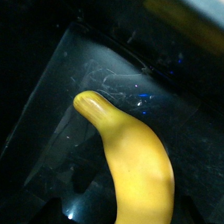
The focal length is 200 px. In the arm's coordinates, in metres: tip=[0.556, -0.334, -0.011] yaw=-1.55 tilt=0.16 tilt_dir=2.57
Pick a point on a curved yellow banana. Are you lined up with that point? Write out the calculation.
Curved yellow banana: at (136, 179)
Where the gripper would land: (122, 200)
Error right in the picture ≈ 0.015 m
Error up in the picture ≈ 0.040 m
Picture right, in the arm's axes = (cos(yaw), sin(yaw)) = (cos(-1.55), sin(-1.55)) = (0.021, -1.000)
Picture up, in the arm's axes = (-sin(yaw), cos(yaw)) = (1.000, 0.021)
Move = error right × picture right + error up × picture up = 0.015 × (0.021, -1.000) + 0.040 × (1.000, 0.021) = (0.040, -0.014) m
Goal = tip + move = (0.556, -0.334) + (0.040, -0.014) = (0.596, -0.348) m
Distance to move = √(0.040² + (-0.014)²) = 0.042 m
Lined up (within 0.02 m)? 0.042 ≥ 0.02, so no
